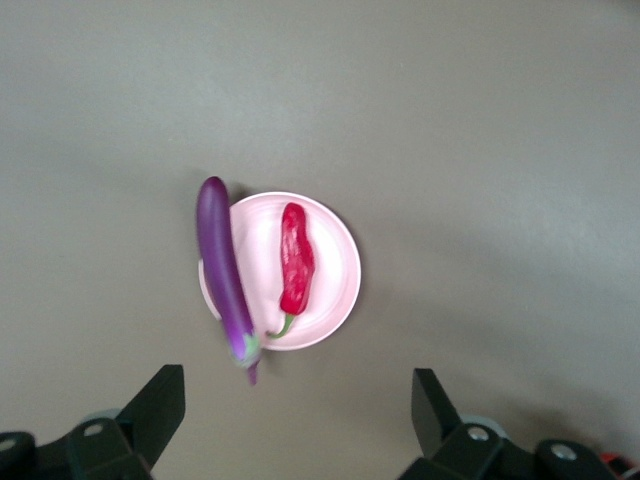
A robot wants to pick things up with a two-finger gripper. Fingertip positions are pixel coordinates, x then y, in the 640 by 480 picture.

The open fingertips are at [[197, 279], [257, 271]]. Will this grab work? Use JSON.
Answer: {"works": true}

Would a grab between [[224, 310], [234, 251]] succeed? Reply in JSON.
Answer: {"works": false, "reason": "too_narrow"}

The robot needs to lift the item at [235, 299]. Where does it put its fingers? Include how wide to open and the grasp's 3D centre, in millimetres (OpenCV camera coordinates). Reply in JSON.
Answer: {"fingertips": [[199, 282], [259, 279]], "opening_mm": 76, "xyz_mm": [-114, 45, 470]}

